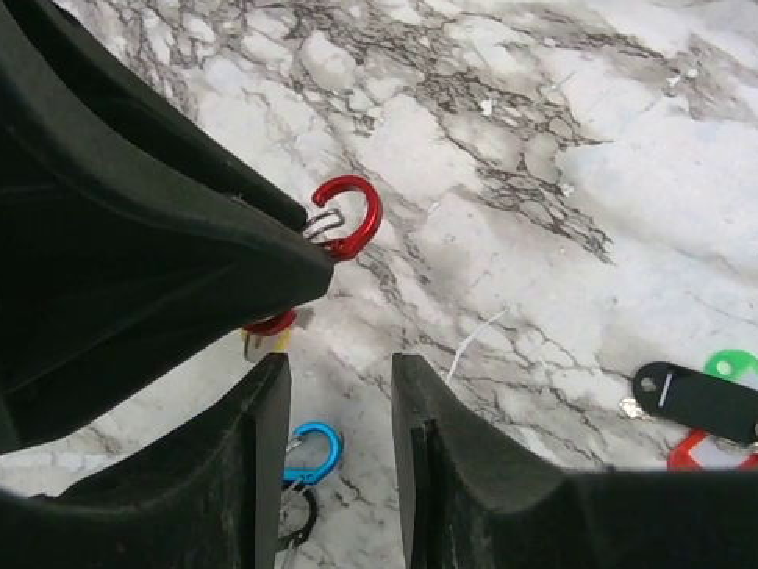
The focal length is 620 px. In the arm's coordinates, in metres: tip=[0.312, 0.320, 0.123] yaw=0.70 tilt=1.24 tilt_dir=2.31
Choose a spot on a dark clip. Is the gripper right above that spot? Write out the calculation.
Dark clip: at (294, 518)
Spot straight below the gripper: (383, 427)
Offset right in the picture ≈ -0.035 m
Offset up in the picture ≈ -0.034 m
Picture right, in the arm's axes = (cos(yaw), sin(yaw)) = (cos(0.70), sin(0.70)) = (0.765, 0.644)
Picture up, in the arm's axes = (-sin(yaw), cos(yaw)) = (-0.644, 0.765)
Move = offset right × picture right + offset up × picture up = -0.035 × (0.765, 0.644) + (-0.034) × (-0.644, 0.765) = (-0.005, -0.049) m
Target = tip + move = (0.312, 0.320) + (-0.005, -0.049) = (0.307, 0.271) m
Length of the move = √((-0.005)² + (-0.049)²) = 0.049 m
Lined up (within 0.02 m)? 0.049 ≥ 0.02, so no
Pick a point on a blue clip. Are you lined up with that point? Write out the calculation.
Blue clip: at (311, 452)
Spot straight below the gripper: (383, 427)
Offset right in the picture ≈ -0.030 m
Offset up in the picture ≈ -0.009 m
Picture right, in the arm's axes = (cos(yaw), sin(yaw)) = (cos(0.70), sin(0.70)) = (0.765, 0.644)
Picture up, in the arm's axes = (-sin(yaw), cos(yaw)) = (-0.644, 0.765)
Move = offset right × picture right + offset up × picture up = -0.030 × (0.765, 0.644) + (-0.009) × (-0.644, 0.765) = (-0.017, -0.026) m
Target = tip + move = (0.312, 0.320) + (-0.017, -0.026) = (0.295, 0.294) m
Length of the move = √((-0.017)² + (-0.026)²) = 0.031 m
Lined up (within 0.02 m)? 0.031 ≥ 0.02, so no
